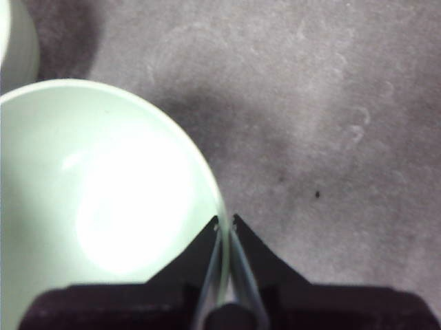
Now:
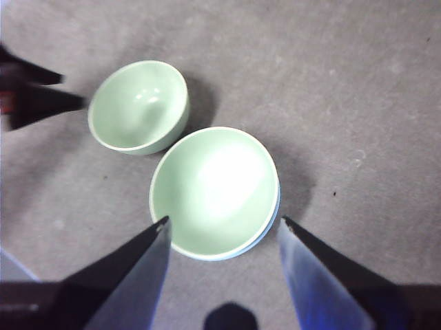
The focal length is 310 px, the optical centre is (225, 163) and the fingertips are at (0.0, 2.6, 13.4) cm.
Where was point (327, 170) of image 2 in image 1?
[303, 149]
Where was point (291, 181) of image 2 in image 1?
[240, 175]
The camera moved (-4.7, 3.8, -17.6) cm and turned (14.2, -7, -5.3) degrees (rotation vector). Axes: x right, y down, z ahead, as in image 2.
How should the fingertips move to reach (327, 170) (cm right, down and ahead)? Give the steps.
Same point in image 1: (303, 149)
Lens distortion: small
With the camera's turn undone = (303, 149) rotated by (-14.2, 7, 5.3) degrees = (345, 237)
Parallax in y = 237 - 170 = 67 px
Pixels from centre = 237 - 163 = 74 px
Depth = (focal length * move down - pixels from centre * move ahead) / parallax = (310 * 3.8 - 74 * (-17.6)) / 67 = (1178 - (-1302.4)) / 67 = 2480.4 / 67 = 37.0 cm
Right of the camera ≈ 12.1 cm
Down from the camera ≈ 0.7 cm
From the fingertips = (right, down, depth) - fingertips = (12.1, 0.7, 37.0) - (0.0, 2.6, 13.4) = (12.1, -1.9, 23.6) cm
Is that point where the fingertips would close? no
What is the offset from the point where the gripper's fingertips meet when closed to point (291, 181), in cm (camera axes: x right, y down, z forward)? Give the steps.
Same point in image 1: (240, 175)
Lens distortion: small
With the camera's turn undone = (240, 175) rotated by (-14.2, 7, 5.3) degrees = (275, 258)
Parallax in y = 258 - 181 = 77 px
Pixels from centre = 258 - 163 = 95 px
Depth = (focal length * move down - pixels from centre * move ahead) / parallax = (310 * 3.8 - 95 * (-17.6)) / 77 = (1178 - (-1672)) / 77 = 2850 / 77 = 37.0 cm
Right of the camera = (x - centre x) * depth / focal length = (291 - 225) * 37.0 / 310 = 7.9 cm
Down from the camera = (y - centre y) * depth / focal length = (181 - 163) * 37.0 / 310 = 2.1 cm
From the fingertips = (right, down, depth) - fingertips = (7.9, 2.1, 37.0) - (0.0, 2.6, 13.4) = (7.9, -0.5, 23.6) cm
Is that point where the fingertips would close? no
